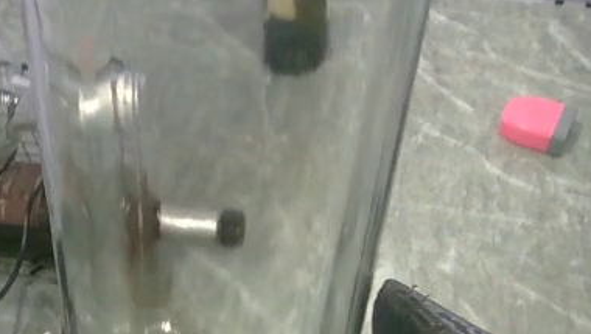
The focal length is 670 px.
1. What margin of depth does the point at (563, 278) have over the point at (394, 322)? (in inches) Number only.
13.5
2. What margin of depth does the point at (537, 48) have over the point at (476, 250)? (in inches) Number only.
7.0
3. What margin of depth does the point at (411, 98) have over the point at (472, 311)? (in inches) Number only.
6.5
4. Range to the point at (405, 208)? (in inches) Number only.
20.9
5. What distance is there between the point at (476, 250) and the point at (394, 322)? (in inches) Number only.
14.9
